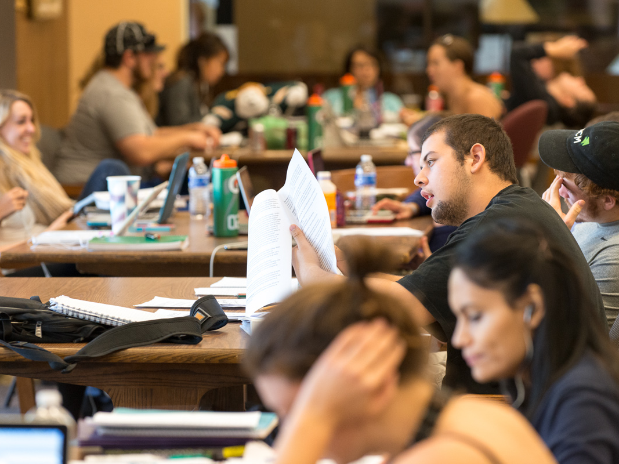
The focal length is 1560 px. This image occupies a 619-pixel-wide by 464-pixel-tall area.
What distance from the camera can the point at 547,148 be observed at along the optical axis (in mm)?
3980

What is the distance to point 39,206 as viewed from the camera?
22.1 ft

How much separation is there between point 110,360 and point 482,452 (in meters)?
1.69

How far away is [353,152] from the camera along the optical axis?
896 cm

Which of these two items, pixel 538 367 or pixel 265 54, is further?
pixel 265 54

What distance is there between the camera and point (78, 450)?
2136 mm

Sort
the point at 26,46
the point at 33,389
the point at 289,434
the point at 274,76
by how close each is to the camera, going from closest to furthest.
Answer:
the point at 289,434
the point at 33,389
the point at 26,46
the point at 274,76

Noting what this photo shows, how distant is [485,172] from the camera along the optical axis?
371cm

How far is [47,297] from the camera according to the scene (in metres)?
3.91

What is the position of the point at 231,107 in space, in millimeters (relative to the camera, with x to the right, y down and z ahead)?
(-551, -886, 11027)

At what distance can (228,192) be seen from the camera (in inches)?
206

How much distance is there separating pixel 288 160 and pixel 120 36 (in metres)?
1.40

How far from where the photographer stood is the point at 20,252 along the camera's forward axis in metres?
4.82

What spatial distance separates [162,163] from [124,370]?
233 inches

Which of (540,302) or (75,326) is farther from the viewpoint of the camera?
(75,326)

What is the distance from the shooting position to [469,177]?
3.71 meters

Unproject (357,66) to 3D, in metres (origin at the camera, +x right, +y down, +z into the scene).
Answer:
(0.38, -1.30, 12.25)

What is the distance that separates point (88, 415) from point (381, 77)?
726cm

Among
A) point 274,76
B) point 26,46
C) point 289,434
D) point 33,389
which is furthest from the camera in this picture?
point 274,76

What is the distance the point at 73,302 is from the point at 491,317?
5.66 feet

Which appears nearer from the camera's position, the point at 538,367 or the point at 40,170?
the point at 538,367

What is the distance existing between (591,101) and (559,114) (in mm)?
478

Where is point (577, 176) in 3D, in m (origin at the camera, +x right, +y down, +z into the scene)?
(0.66, -0.14, 3.86)
